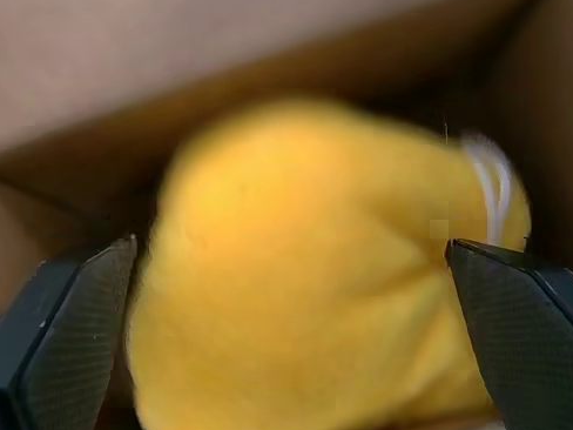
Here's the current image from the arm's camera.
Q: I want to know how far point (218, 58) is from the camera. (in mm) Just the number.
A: 102
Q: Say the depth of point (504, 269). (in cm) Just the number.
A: 8.3
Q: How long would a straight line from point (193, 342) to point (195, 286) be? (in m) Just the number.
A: 0.012
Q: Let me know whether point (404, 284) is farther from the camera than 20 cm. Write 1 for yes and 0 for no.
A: 0
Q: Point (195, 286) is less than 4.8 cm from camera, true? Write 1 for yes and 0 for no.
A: 0
